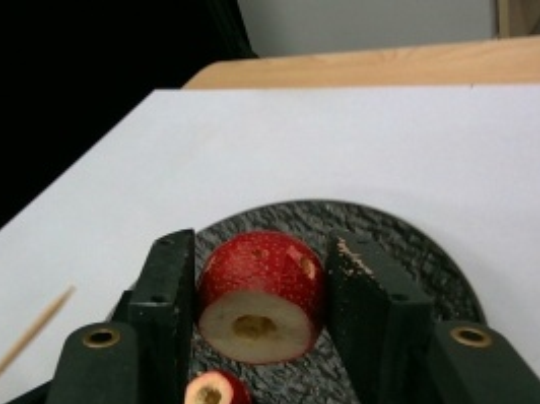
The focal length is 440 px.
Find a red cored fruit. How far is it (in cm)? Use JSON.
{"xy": [260, 287], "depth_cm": 8.9}
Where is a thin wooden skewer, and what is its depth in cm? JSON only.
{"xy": [53, 307], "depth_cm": 36.0}
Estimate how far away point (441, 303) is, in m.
0.186
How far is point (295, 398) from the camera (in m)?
0.198
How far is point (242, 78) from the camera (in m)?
0.525
